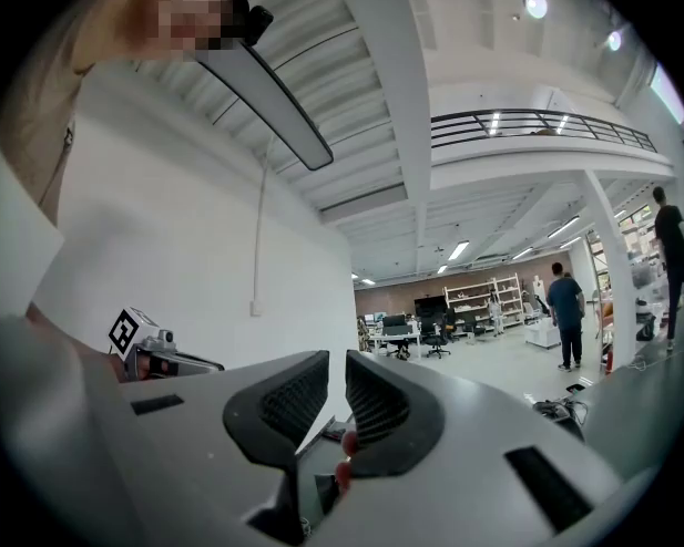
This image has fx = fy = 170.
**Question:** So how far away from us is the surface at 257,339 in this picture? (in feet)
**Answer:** Its depth is about 3.3 ft.

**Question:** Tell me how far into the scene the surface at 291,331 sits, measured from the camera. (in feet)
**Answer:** Maybe 4.3 ft.

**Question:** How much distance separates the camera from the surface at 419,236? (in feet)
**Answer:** Somewhere near 9.6 ft.

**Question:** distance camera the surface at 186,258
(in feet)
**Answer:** Close to 2.2 ft.

